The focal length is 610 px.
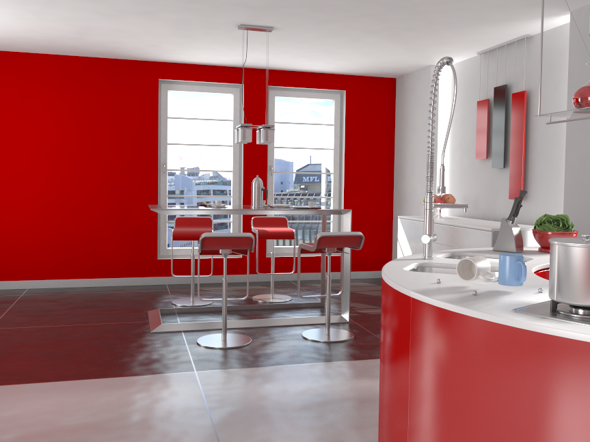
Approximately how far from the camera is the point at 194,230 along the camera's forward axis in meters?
6.00

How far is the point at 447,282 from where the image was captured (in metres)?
2.17

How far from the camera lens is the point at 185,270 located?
726 cm

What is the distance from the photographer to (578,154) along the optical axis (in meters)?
4.58

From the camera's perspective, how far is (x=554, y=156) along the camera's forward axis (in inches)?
203

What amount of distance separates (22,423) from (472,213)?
15.7 feet

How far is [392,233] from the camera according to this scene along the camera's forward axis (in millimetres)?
7920

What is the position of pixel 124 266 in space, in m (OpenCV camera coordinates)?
(-1.97, 0.52, 7.08)

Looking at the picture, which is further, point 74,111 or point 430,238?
point 74,111

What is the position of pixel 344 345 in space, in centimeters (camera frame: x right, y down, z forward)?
(38, 94, 461)

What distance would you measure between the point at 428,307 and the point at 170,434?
1.67 m

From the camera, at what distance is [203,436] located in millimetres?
2954

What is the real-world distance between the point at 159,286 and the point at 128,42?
2.73 meters

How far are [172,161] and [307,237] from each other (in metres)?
1.93

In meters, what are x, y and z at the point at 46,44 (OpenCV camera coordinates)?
(-2.55, -1.81, 6.25)

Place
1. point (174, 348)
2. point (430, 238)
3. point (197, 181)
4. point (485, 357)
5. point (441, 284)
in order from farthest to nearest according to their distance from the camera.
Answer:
point (197, 181)
point (174, 348)
point (430, 238)
point (441, 284)
point (485, 357)

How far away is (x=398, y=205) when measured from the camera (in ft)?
25.4

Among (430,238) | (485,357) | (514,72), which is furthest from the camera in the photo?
(514,72)

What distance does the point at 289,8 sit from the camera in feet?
15.6

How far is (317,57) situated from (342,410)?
14.3 feet

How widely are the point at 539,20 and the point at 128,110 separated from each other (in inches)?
175

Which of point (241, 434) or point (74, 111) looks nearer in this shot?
point (241, 434)
